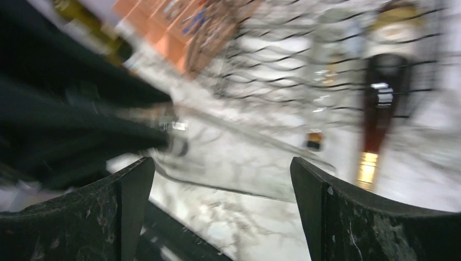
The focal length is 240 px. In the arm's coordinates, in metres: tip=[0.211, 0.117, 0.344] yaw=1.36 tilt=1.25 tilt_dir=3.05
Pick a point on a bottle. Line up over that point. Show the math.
Bottle: pixel (391, 54)
Where the gripper would land: (288, 198)
Offset right in the picture ≈ 0.187 m
Offset up in the picture ≈ 0.204 m
Picture right, in the arm's axes = (cos(yaw), sin(yaw)) = (cos(1.36), sin(1.36)) = (0.209, 0.978)
Picture up, in the arm's axes = (-sin(yaw), cos(yaw)) = (-0.978, 0.209)
Move = offset right · picture right + offset up · picture up = 0.187 · (0.209, 0.978) + 0.204 · (-0.978, 0.209) = (-0.160, 0.226) m
Goal = tip + move = (0.211, 0.117) + (-0.160, 0.226) = (0.051, 0.343) m
Distance to move = √((-0.160)² + 0.226²) = 0.277 m
Already lined up (within 0.02 m)? 0.277 ≥ 0.02, so no
